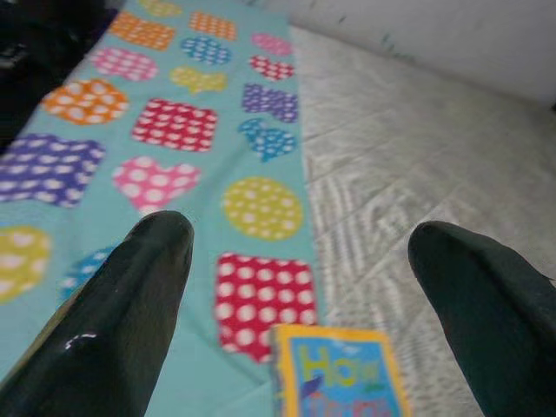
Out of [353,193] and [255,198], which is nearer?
[255,198]

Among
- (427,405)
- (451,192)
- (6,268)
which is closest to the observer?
(6,268)

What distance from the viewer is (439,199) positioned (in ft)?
2.52

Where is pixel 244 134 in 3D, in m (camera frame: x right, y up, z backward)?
(-0.075, 0.143, -0.692)

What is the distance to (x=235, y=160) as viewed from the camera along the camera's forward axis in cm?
63.0

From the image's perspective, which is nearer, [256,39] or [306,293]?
[306,293]

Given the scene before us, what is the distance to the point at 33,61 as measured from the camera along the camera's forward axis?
35.88 inches

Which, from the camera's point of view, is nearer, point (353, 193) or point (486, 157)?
point (353, 193)

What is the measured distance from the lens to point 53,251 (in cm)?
40.3

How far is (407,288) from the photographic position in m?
0.56

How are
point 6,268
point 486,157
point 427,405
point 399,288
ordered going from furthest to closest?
1. point 486,157
2. point 399,288
3. point 427,405
4. point 6,268

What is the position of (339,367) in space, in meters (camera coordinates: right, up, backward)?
(0.067, -0.190, -0.422)

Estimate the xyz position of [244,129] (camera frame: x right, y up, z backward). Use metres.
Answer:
(-0.076, 0.157, -0.706)

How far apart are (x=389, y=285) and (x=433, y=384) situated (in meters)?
0.15

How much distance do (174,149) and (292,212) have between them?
0.740 ft

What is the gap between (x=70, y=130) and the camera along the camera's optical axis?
0.55 m

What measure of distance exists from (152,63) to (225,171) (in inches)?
13.67

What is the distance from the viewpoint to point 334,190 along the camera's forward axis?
67.1 centimetres

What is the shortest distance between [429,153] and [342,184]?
34.2 cm

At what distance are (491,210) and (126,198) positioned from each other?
760 millimetres

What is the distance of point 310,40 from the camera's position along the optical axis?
1197mm

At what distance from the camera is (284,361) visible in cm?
40.0

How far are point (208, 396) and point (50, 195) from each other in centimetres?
31.6
